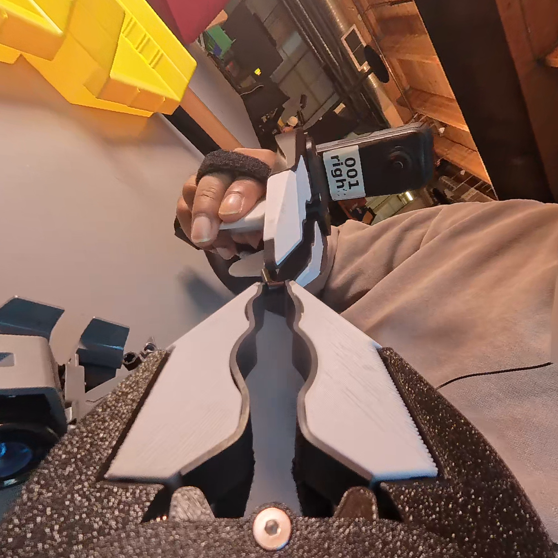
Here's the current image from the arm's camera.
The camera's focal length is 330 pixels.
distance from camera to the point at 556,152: 410.6 cm.
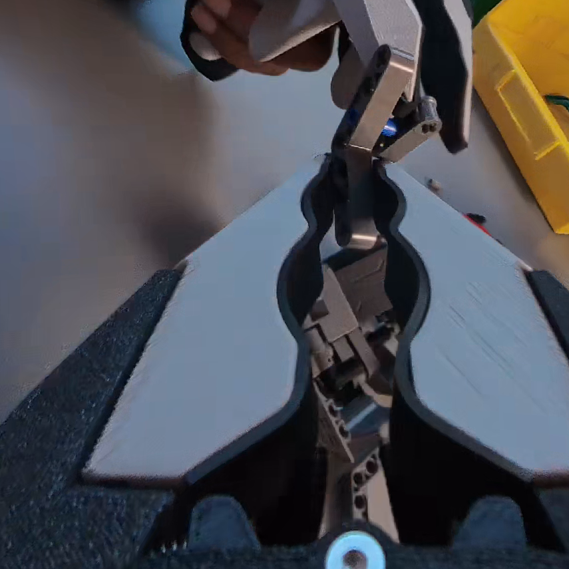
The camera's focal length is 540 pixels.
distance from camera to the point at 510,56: 40.9 cm.
